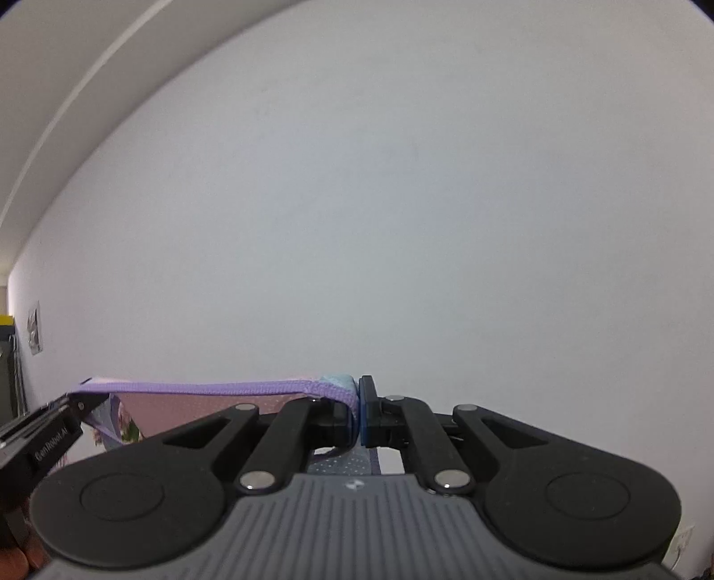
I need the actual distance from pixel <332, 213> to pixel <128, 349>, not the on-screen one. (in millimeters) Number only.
898

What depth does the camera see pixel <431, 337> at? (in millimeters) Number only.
684

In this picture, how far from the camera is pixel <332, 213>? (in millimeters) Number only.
751

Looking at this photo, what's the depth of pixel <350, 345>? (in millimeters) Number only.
741

